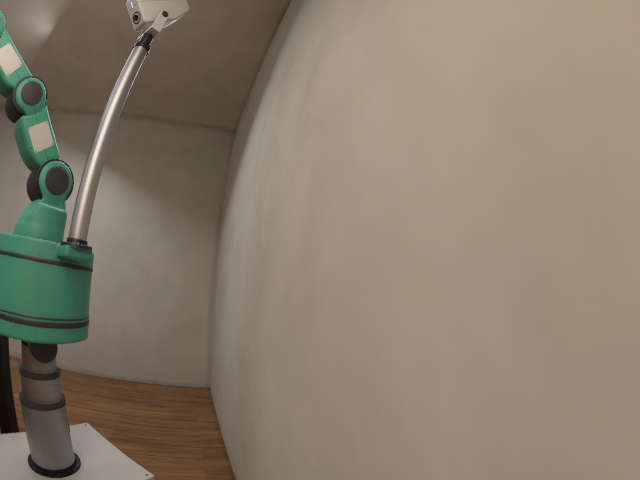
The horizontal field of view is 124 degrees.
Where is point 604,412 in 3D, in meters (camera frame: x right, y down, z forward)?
(0.169, 0.103, 0.095)

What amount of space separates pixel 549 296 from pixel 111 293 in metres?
2.983

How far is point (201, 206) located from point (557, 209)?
2.919m

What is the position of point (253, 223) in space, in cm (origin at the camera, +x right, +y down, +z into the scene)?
(-25.7, -6.4, 112.4)

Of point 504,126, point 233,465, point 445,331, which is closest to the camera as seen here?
point 504,126

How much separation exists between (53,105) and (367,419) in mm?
3819

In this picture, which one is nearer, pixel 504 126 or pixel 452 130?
pixel 504 126

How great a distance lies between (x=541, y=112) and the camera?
164 millimetres

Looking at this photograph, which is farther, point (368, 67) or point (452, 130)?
point (368, 67)

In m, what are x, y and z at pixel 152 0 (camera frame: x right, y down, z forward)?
(-0.564, -0.806, 0.648)

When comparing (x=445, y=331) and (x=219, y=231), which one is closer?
(x=445, y=331)

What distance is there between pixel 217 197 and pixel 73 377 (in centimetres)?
227.6

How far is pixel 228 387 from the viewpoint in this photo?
1355mm

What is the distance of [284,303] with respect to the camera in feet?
2.136

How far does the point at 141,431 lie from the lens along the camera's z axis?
1338 mm

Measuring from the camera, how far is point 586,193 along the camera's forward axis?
13.3 centimetres

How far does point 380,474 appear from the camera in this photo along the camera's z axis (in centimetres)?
26.5

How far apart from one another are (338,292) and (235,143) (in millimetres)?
2639

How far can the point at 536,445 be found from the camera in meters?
0.129

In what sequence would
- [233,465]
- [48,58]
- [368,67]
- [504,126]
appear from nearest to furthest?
[504,126], [368,67], [233,465], [48,58]

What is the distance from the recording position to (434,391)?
9.11 inches

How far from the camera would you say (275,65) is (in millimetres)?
1324

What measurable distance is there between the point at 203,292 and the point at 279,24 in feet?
7.663
